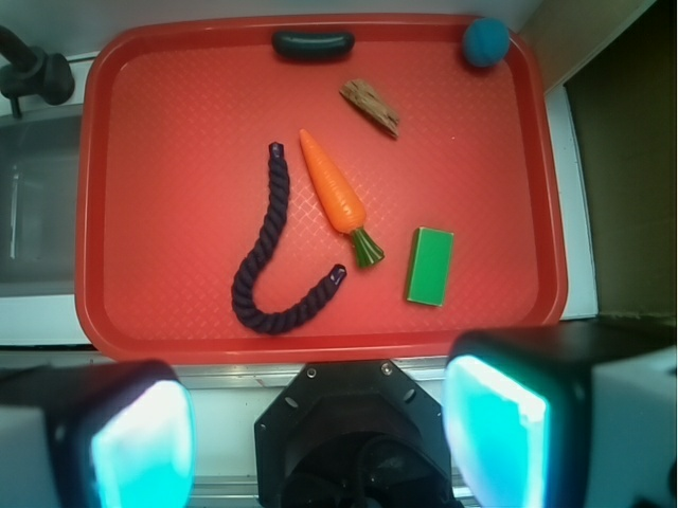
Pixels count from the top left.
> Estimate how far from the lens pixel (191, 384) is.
30.0 centimetres.
